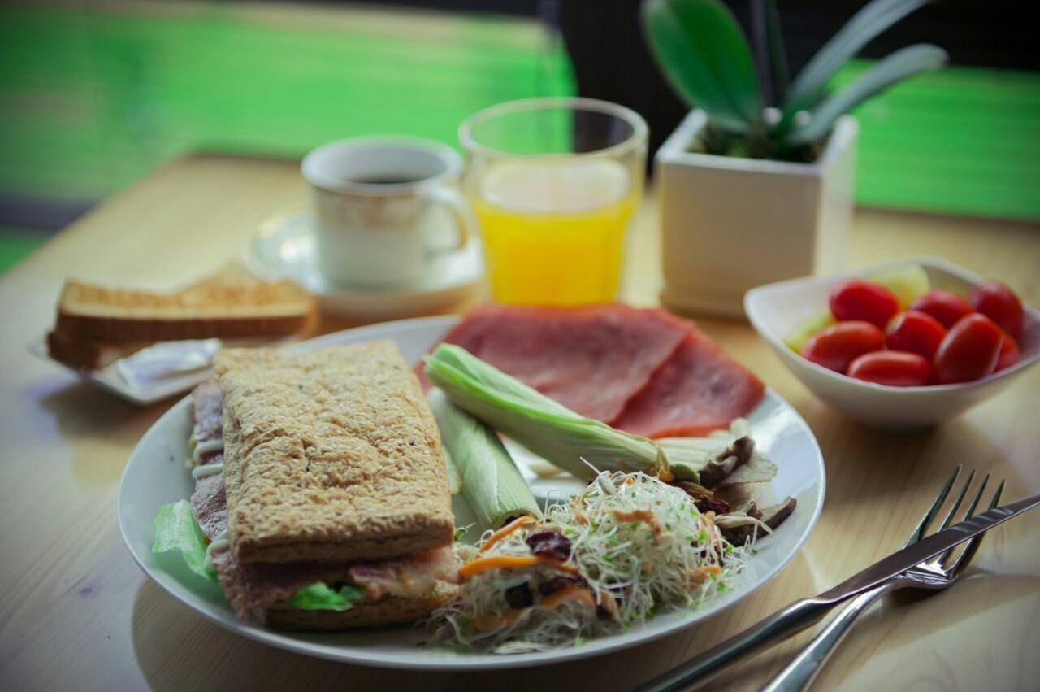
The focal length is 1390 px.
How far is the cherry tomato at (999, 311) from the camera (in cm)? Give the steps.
Opposite edges: (973, 289), (1023, 324)
Real size ≈ 2.6 cm
Apparent size = √((1023 - 973)² + (324 - 289)²) = 61 px
Distance from the camera = focal length × real size / apparent size = 1390 × 2.6 / 61 = 59.2 cm
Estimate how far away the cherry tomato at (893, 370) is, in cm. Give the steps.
Opposite edges: (850, 363), (930, 374)
Real size ≈ 3.2 cm
Apparent size = √((930 - 850)² + (374 - 363)²) = 81 px
Distance from the camera = focal length × real size / apparent size = 1390 × 3.2 / 81 = 54.9 cm
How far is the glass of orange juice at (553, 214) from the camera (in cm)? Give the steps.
Opposite edges: (553, 97), (553, 305)
Real size ≈ 9.9 cm
Apparent size = 305 - 97 = 208 px
Distance from the camera = focal length × real size / apparent size = 1390 × 9.9 / 208 = 66.2 cm
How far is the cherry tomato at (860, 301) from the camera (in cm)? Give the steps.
Opposite edges: (829, 297), (900, 309)
Real size ≈ 3.1 cm
Apparent size = √((900 - 829)² + (309 - 297)²) = 72 px
Distance from the camera = focal length × real size / apparent size = 1390 × 3.1 / 72 = 59.8 cm
